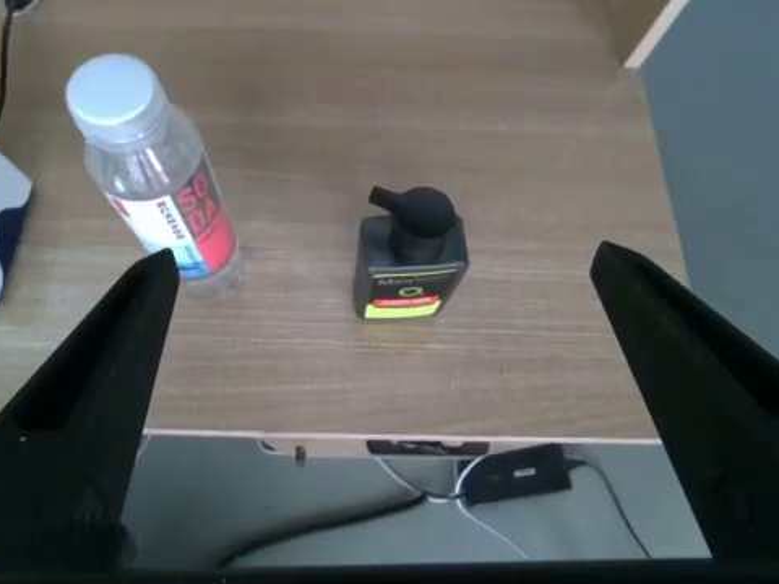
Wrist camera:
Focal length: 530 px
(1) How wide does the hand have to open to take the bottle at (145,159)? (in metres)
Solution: Looks like 0.054 metres.
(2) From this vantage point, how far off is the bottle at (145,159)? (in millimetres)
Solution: It's about 239 millimetres away.
